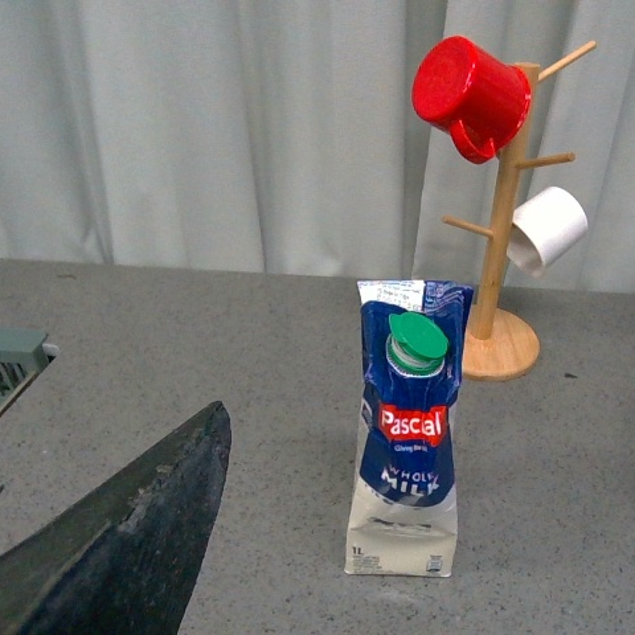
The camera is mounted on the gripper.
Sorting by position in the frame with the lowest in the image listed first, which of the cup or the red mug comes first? the cup
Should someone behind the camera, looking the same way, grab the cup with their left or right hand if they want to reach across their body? left
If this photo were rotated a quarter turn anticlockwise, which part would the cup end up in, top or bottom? top
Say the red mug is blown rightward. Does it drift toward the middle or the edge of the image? the edge
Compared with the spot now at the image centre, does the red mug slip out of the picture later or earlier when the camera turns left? earlier
